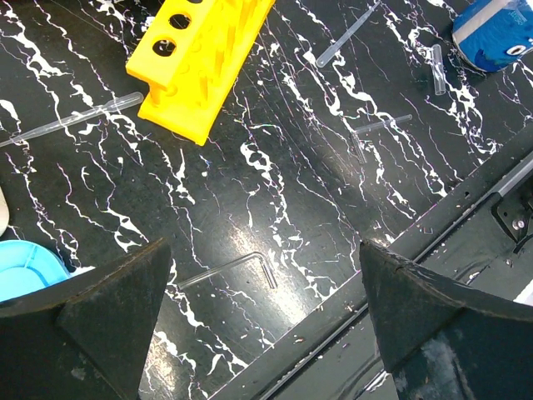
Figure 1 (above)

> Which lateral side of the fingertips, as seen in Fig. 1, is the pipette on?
Left
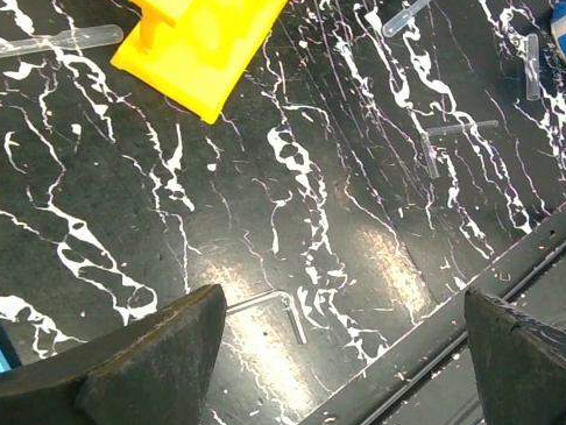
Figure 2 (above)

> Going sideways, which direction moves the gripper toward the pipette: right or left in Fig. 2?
Right
